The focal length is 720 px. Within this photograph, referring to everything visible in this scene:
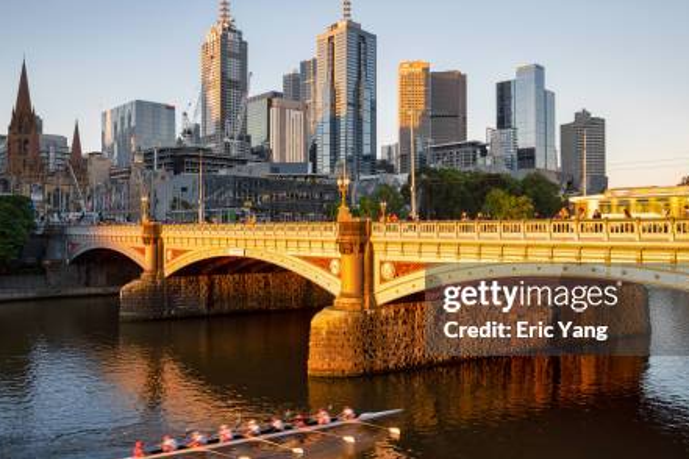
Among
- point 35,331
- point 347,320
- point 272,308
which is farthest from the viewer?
point 272,308

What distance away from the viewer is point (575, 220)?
1247 inches

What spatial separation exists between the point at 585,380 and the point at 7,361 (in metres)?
36.7

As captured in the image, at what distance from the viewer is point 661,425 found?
1300 inches

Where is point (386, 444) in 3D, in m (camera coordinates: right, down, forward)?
(1.76, 8.97, 30.60)

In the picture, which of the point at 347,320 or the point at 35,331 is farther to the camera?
the point at 35,331

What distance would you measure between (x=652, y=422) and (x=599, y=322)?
20.6m

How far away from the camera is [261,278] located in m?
71.2

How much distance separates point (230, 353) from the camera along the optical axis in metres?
50.0

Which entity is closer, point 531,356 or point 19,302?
point 531,356

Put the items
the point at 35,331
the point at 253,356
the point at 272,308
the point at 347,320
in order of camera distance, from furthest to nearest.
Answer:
the point at 272,308 > the point at 35,331 > the point at 253,356 > the point at 347,320

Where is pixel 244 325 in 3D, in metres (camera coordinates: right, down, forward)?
(-8.63, 8.28, 62.66)

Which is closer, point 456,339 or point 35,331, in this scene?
point 456,339

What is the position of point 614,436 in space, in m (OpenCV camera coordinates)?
(11.71, 8.96, 31.78)

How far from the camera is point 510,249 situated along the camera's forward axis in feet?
114

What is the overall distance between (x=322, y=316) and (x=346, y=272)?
2906mm

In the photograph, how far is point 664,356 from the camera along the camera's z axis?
4699 cm

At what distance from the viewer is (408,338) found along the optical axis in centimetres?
4282

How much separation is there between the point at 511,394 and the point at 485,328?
407 inches

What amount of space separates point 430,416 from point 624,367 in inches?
650

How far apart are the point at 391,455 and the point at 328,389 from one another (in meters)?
9.64

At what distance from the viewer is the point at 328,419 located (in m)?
32.0

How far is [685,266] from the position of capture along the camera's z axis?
28.2 metres
